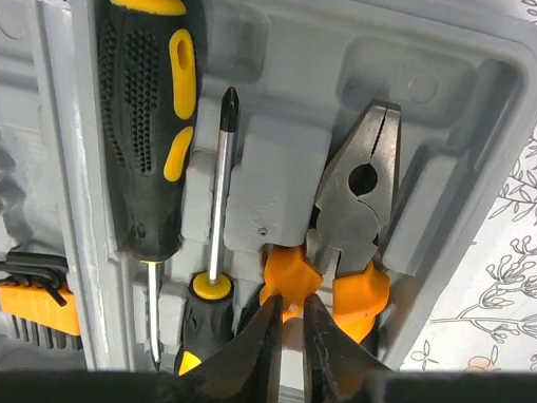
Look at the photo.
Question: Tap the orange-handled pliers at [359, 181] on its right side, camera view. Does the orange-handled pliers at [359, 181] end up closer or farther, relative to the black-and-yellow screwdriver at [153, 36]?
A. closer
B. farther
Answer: A

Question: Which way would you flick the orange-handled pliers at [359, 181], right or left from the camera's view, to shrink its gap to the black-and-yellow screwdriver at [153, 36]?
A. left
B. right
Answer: A

